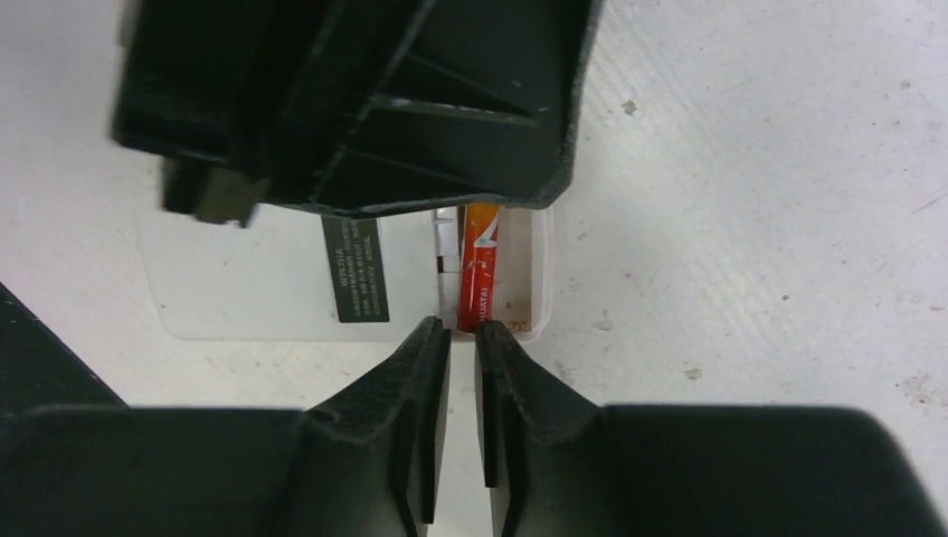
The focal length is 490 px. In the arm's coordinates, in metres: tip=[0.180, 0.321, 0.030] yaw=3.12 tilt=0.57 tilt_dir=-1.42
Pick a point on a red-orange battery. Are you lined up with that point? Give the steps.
Red-orange battery: at (479, 257)
Going straight down, the gripper lands at: (460, 326)
Offset right in the image: about 0.006 m
Offset up in the image: about 0.021 m
Image right, in the arm's axes = (cos(yaw), sin(yaw)) = (cos(3.12), sin(3.12)) = (-1.000, 0.022)
Image up, in the arm's axes = (-sin(yaw), cos(yaw)) = (-0.022, -1.000)
Move = offset right * image right + offset up * image up = 0.006 * (-1.000, 0.022) + 0.021 * (-0.022, -1.000) = (-0.006, -0.021) m
New position = tip + move = (0.180, 0.321) + (-0.006, -0.021) = (0.174, 0.300) m
Length of the move = sqrt((-0.006)^2 + (-0.021)^2) = 0.022 m
Lined up (within 0.02 m)? 0.022 >= 0.02, so no
